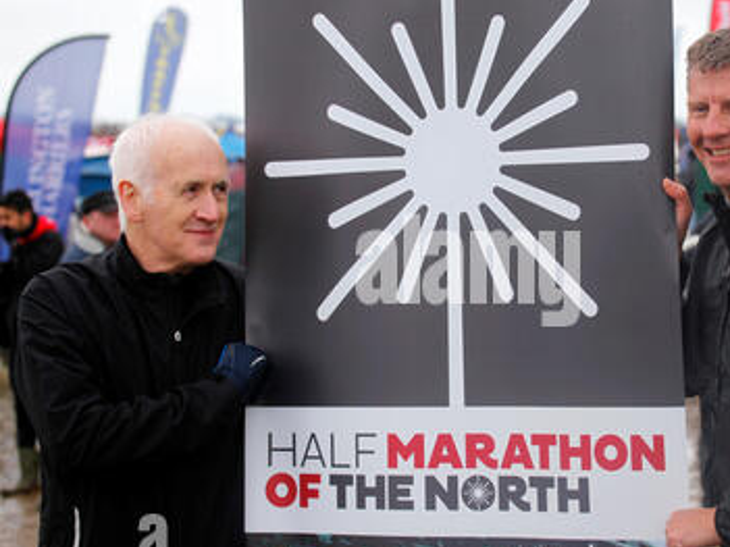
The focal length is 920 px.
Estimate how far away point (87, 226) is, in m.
4.594
